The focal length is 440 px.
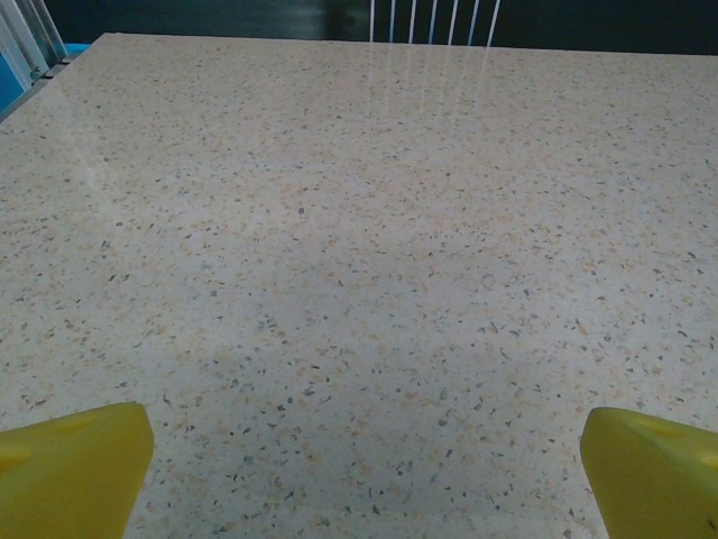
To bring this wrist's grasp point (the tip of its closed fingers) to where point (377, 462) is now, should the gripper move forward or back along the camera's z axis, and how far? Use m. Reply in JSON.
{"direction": "forward", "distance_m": 0.064}

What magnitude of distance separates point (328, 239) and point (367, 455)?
113 millimetres

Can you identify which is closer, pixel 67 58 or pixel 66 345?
pixel 66 345

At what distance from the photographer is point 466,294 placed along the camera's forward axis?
209mm

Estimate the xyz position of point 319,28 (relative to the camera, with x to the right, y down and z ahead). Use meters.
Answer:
(-0.038, -0.227, 0.410)

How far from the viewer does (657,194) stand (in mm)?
263

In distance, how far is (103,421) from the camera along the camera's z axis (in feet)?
0.262

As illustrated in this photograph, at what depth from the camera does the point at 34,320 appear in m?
0.194

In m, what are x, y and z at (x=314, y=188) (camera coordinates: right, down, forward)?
(-0.026, -0.048, 0.262)

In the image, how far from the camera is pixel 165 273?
0.215 metres

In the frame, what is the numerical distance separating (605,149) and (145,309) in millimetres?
300

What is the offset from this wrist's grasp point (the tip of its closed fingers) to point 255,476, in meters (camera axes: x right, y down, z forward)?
(-0.038, 0.039, 0.059)

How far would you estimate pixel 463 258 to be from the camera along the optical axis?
8.84 inches

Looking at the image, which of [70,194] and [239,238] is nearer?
[239,238]

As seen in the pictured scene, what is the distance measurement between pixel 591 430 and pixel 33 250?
25.8 cm

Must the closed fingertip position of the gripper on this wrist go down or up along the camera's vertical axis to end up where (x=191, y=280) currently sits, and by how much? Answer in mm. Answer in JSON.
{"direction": "up", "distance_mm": 29}

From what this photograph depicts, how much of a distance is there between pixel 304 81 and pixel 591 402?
0.307 metres

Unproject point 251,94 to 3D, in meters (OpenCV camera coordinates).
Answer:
(-0.083, -0.135, 0.337)

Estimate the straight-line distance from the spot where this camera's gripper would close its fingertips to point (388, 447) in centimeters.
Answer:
7.5

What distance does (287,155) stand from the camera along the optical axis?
0.284m

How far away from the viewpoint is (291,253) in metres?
0.225

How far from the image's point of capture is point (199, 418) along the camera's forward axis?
0.545 feet

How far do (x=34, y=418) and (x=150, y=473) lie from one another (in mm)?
54

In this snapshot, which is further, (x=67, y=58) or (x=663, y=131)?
(x=67, y=58)

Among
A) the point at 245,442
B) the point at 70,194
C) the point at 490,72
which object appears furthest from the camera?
the point at 490,72

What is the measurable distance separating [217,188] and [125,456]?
0.198 m

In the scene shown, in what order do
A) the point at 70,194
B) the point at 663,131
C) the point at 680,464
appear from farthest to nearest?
the point at 663,131
the point at 70,194
the point at 680,464
